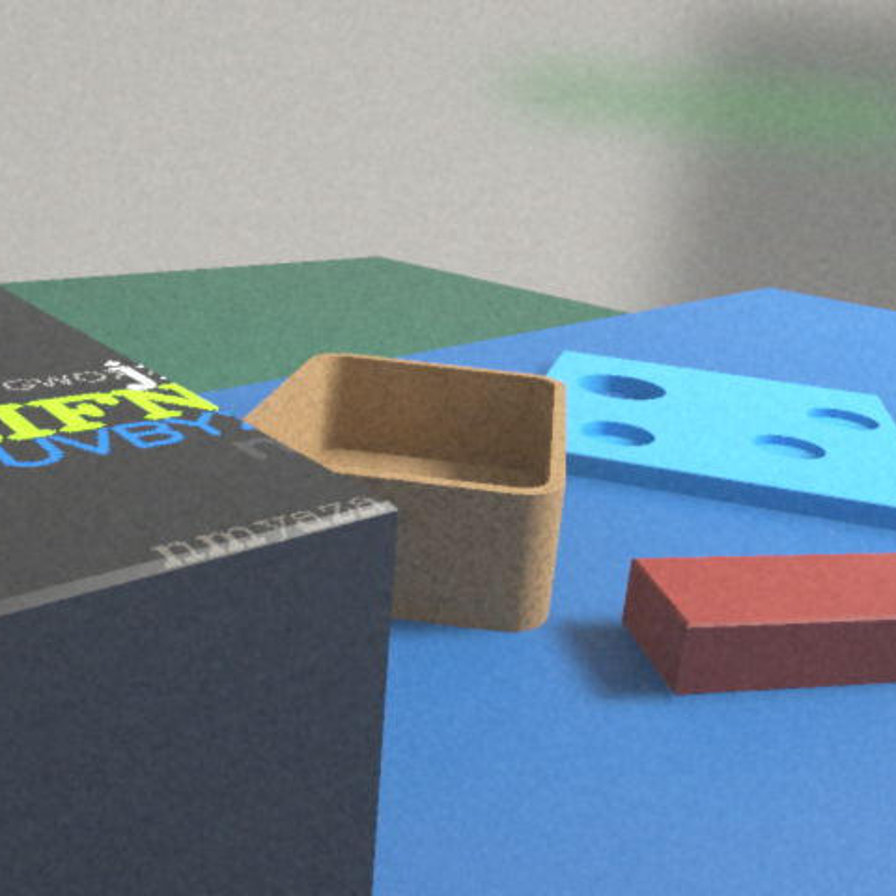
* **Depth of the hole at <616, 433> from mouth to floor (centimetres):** 0.7
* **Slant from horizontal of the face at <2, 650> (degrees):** 90
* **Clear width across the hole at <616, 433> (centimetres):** 3.3
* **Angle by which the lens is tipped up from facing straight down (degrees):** 70
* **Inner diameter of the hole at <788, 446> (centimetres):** 3.2
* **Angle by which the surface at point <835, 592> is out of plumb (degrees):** 90
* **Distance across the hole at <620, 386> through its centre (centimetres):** 4.6
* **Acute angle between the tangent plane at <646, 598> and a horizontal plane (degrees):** 90
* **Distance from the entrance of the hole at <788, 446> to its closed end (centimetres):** 0.5
